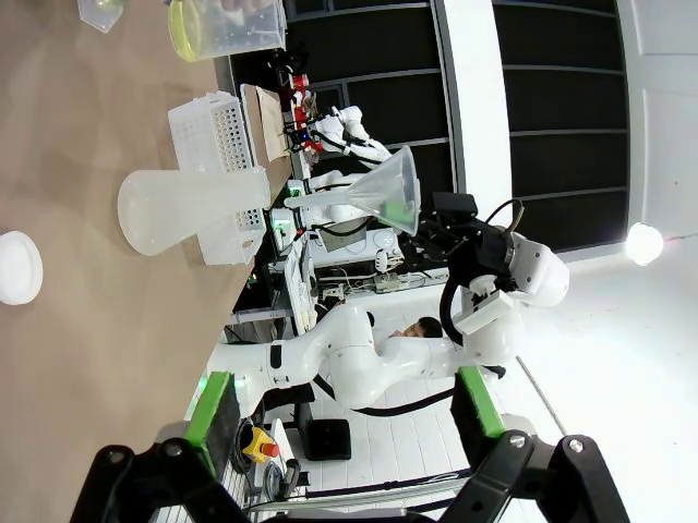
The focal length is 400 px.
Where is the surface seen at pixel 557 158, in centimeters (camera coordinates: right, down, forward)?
(271.2, -143.1, 445.3)

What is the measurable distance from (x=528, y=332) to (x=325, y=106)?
3466 mm

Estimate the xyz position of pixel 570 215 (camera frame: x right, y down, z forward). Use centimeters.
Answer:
(306.2, -74.4, 478.0)

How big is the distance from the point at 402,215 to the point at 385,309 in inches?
178.72

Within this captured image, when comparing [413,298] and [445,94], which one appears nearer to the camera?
[445,94]

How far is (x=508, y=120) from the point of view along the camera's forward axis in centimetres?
426.6

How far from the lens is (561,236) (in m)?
4.919

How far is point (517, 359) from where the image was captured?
3.483m

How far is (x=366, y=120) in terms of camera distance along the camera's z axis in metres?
4.571

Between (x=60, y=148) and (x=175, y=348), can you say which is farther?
(x=175, y=348)

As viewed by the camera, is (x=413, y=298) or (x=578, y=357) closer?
(x=578, y=357)

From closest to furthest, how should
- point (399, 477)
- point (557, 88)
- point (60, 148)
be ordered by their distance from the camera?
point (60, 148)
point (399, 477)
point (557, 88)

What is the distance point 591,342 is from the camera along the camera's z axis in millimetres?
3403

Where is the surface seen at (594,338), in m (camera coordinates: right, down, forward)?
(2.530, 0.706, 3.444)

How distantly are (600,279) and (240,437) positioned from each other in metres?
4.890

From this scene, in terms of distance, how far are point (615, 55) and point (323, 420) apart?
5650 millimetres

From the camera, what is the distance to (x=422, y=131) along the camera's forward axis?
464.9 centimetres

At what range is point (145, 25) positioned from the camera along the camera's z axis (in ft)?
1.495

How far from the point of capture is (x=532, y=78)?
13.219 ft

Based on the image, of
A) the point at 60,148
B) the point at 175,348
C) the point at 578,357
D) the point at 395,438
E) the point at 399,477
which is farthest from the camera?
the point at 578,357

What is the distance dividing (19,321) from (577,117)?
5.512 meters

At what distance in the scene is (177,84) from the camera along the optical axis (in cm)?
58.2

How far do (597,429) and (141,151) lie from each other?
336.6cm
